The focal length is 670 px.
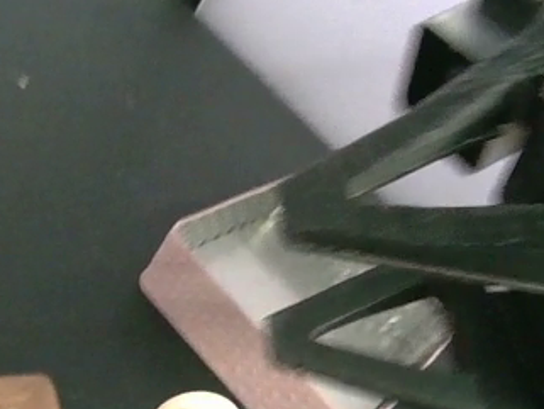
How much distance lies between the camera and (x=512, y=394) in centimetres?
18.9

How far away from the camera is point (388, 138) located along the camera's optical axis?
15.5 cm

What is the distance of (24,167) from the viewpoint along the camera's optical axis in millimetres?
457

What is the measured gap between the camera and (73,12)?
660 mm

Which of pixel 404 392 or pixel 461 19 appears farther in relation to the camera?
pixel 461 19

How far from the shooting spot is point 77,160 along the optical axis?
49.3 cm

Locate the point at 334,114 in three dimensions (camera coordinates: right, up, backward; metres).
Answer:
(0.070, 0.101, -0.788)

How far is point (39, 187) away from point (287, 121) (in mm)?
338

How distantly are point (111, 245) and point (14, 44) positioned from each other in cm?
22.8

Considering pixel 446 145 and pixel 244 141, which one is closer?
pixel 446 145

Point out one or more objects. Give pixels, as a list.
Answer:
- pinkish-grey square tray [278,370]

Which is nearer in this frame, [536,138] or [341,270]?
[536,138]

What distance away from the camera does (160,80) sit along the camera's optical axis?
2.134ft

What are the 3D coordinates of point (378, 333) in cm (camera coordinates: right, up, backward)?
(8.3, -10.2, -52.6)

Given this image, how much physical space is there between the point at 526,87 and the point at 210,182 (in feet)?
1.390

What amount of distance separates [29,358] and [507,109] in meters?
0.281

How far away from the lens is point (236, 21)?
843 mm

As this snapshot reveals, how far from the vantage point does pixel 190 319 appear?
413 millimetres
